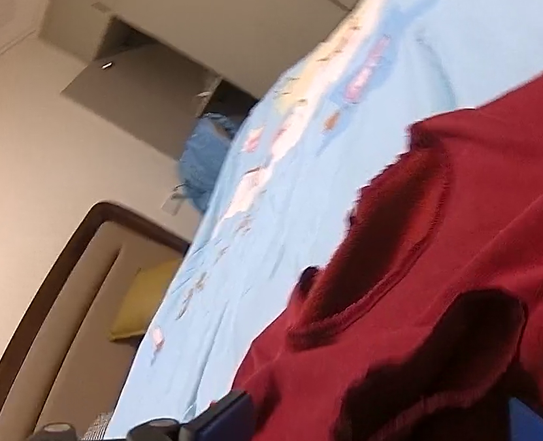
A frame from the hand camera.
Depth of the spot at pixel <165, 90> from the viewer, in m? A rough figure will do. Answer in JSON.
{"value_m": 3.5}

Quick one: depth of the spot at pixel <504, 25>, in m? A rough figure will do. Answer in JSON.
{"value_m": 0.3}

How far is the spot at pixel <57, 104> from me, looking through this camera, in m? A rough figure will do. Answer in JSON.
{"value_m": 3.0}

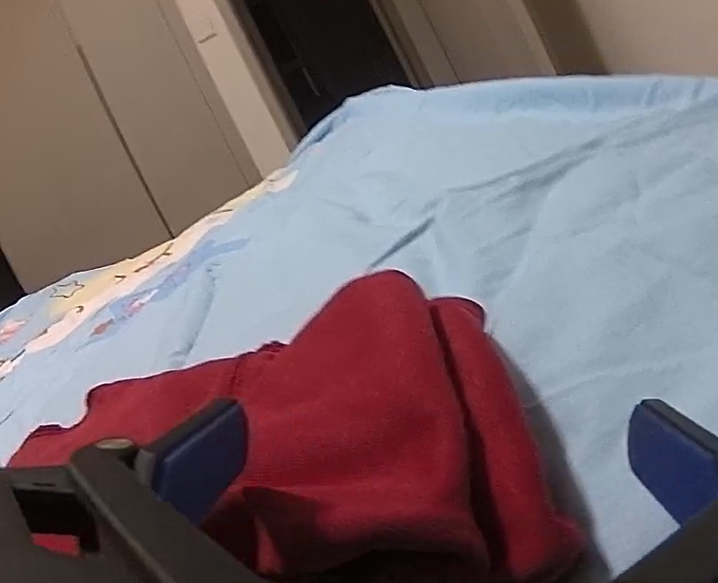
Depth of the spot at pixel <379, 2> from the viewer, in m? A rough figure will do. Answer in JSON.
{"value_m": 4.2}

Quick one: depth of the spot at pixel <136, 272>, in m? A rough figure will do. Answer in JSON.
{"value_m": 1.4}

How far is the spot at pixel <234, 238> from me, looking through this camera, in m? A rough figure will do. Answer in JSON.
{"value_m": 0.9}

